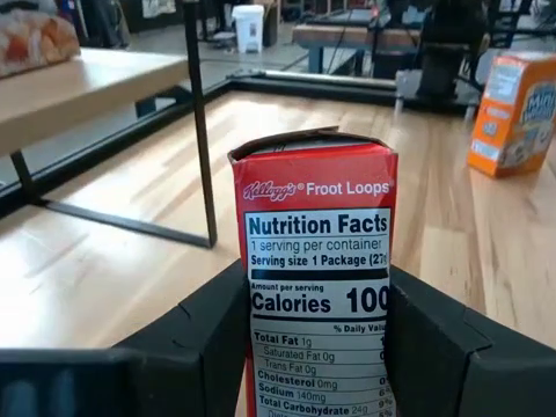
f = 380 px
Prompt: Along the viewing direction, how far away is the surface at (152, 213) in mm?
Response: 351 mm

Prompt: Ranking the surface at (99, 187) and the surface at (250, 249) by distance from the camera, which comes out farther?
Response: the surface at (99, 187)

Prompt: Give the depth of the surface at (85, 261) relative to the camera. Give it in mm.
Response: 293 mm

Prompt: Can you tell how far the surface at (455, 73) is from the camera in mm?
Response: 580 mm

Prompt: How far into the scene is the surface at (61, 200), counting from the camera in mm?
Response: 373 mm

Prompt: What distance separates the surface at (253, 375) from the camera in mm?
Response: 94 mm

